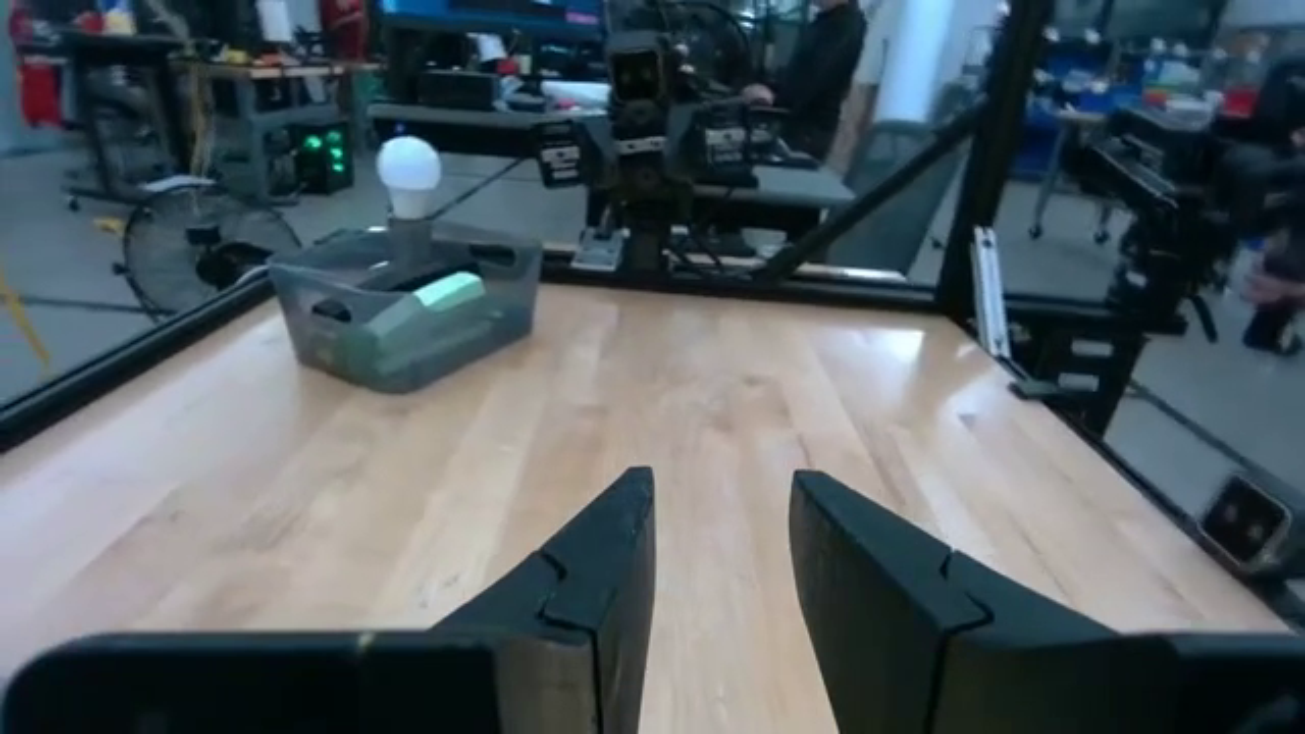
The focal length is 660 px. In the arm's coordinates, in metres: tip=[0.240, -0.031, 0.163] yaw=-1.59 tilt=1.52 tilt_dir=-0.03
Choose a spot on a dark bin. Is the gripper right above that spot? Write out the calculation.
Dark bin: pixel (408, 335)
Where the gripper would land: below the picture
Offset right in the picture ≈ -0.185 m
Offset up in the picture ≈ 0.364 m
Picture right, in the arm's axes = (cos(yaw), sin(yaw)) = (cos(-1.59), sin(-1.59)) = (-0.019, -1.000)
Picture up, in the arm's axes = (-sin(yaw), cos(yaw)) = (1.000, -0.019)
Move = offset right × picture right + offset up × picture up = -0.185 × (-0.019, -1.000) + 0.364 × (1.000, -0.019) = (0.368, 0.178) m
Target = tip + move = (0.240, -0.031) + (0.368, 0.178) = (0.608, 0.147) m
Distance to move = √(0.368² + 0.178²) = 0.409 m
Lined up (within 0.02 m)? 0.409 ≥ 0.02, so no
